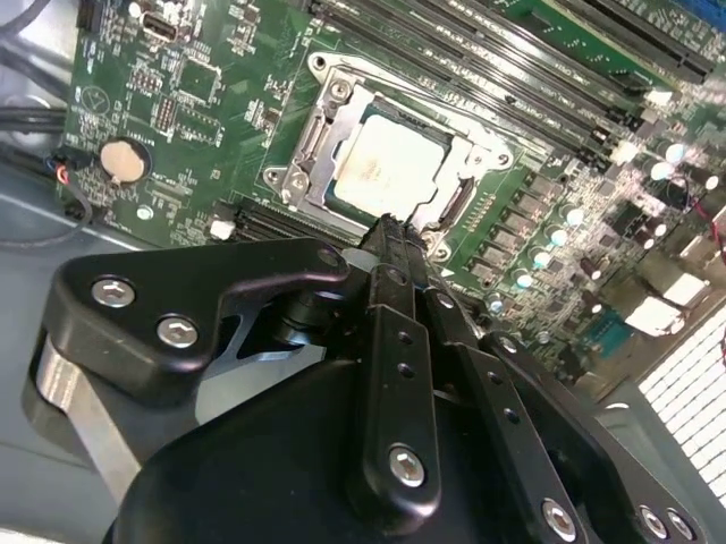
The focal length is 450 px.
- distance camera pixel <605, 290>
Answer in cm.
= 24.3
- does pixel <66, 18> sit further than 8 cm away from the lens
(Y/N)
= Y
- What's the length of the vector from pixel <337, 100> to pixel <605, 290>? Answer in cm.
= 17.3
